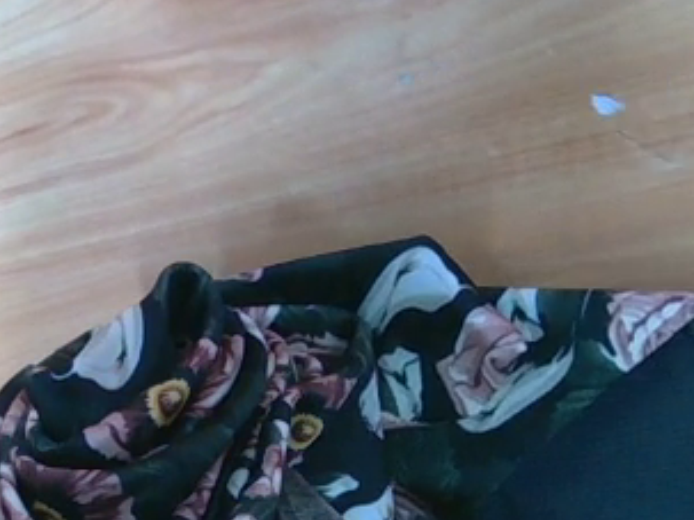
What's the camera depth reading for the spot at pixel (x=24, y=168)?
About 7.1 in.
What's the camera depth reading for the spot at pixel (x=617, y=511)?
About 6.2 in.
What's the camera depth reading for the spot at pixel (x=198, y=122)?
About 6.7 in.
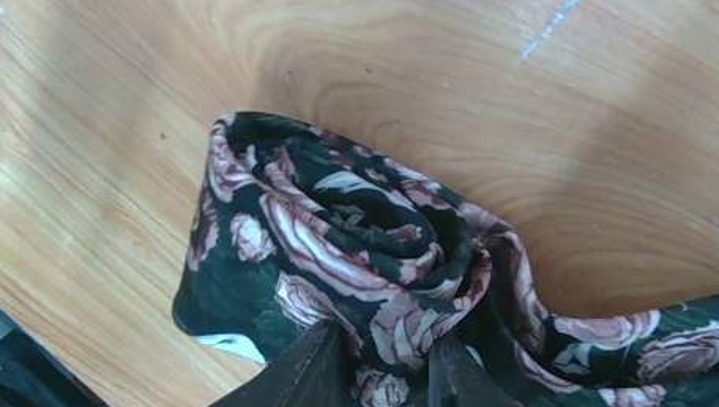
What's the camera depth reading for the spot at pixel (x=418, y=248)?
About 5.2 in.
What's the camera depth reading for the spot at pixel (x=718, y=18)?
About 4.7 in.
What's the camera depth reading for the spot at pixel (x=454, y=324)?
About 5.0 in.
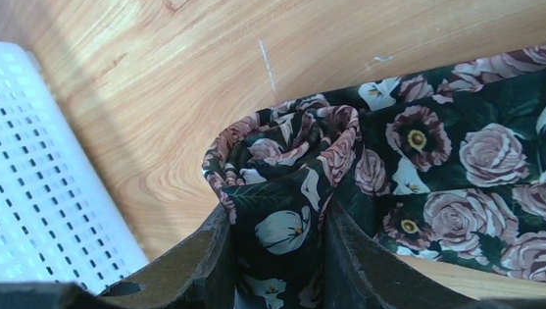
What's the camera depth reading for the spot at pixel (x=175, y=195)?
About 11.2 in.
What's the camera depth reading for the spot at pixel (x=220, y=101)?
About 8.5 in.
What's the camera depth reading for the spot at pixel (x=302, y=58)?
About 6.7 in.
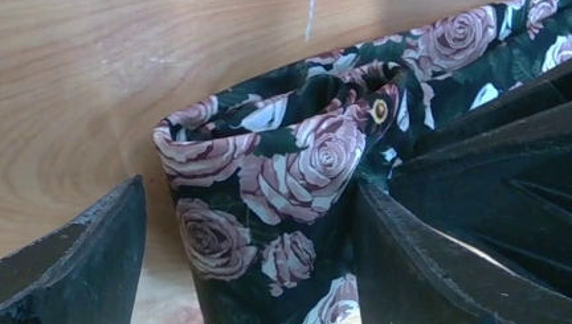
What's the camera depth reading for the spot at pixel (x=17, y=64)?
About 5.2 in.
What's the camera depth reading for the spot at pixel (x=105, y=31)?
About 5.6 in.
What's the camera depth reading for the spot at pixel (x=325, y=7)?
About 6.9 in.
